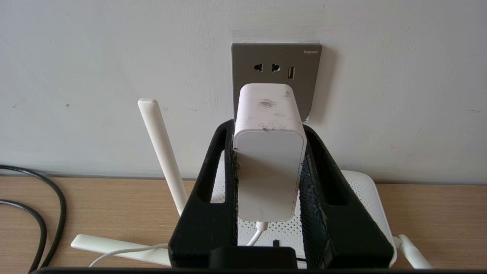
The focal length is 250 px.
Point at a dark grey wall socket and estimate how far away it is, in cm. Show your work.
Location: (266, 63)
Edges: (233, 81), (315, 82)
Span in the image = sqrt((315 - 233)^2 + (82 - 81)^2) = 82 px
Actual span: about 8.3 cm
Distance = focal length * actual span / span in the image = 250 * 8.3 / 82 = 25.3 cm
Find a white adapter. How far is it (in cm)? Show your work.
Location: (269, 136)
Edges: (236, 152), (304, 152)
Span in the image = 304 - 236 = 68 px
Actual span: about 2.8 cm
Distance = focal length * actual span / span in the image = 250 * 2.8 / 68 = 10.3 cm
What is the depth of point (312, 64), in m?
0.24
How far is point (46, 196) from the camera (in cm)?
32.9
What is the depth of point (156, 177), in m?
0.35
